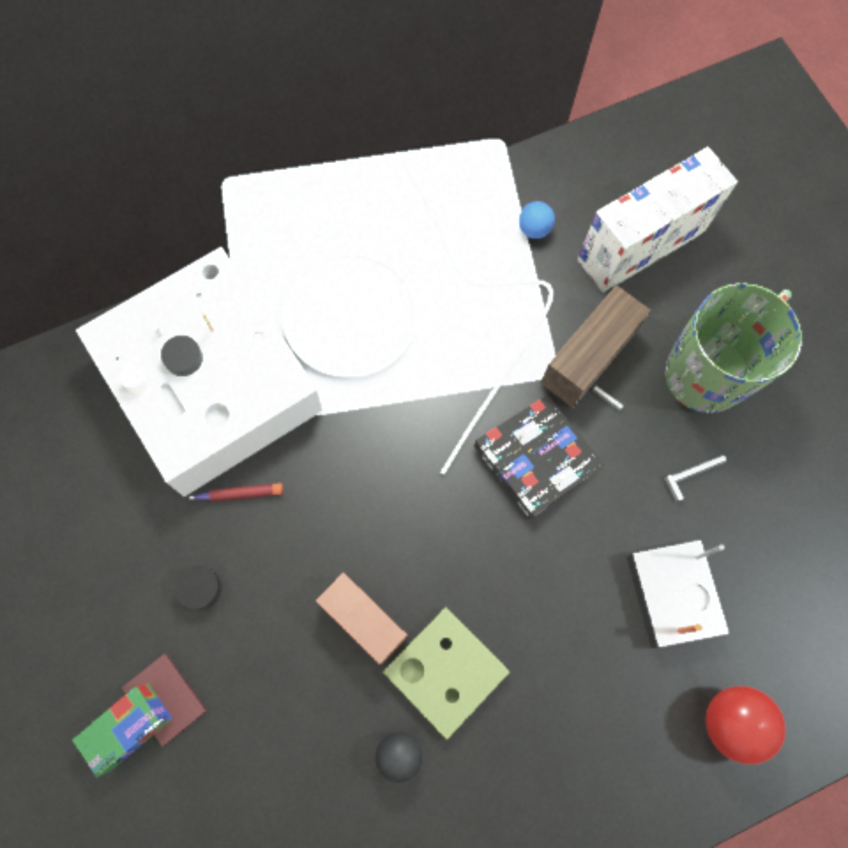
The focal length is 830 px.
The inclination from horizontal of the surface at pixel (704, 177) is 0°.
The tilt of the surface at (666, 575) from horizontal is 0°.
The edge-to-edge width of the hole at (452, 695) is 1.4 centimetres.
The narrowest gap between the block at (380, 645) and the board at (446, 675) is 0.6 centimetres.
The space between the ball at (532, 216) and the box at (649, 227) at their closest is 4.1 centimetres.
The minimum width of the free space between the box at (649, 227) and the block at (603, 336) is 1.7 centimetres.
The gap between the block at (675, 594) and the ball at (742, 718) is 4.7 centimetres.
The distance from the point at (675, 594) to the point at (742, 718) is 12.2 centimetres.
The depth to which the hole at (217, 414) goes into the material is 1.4 centimetres.
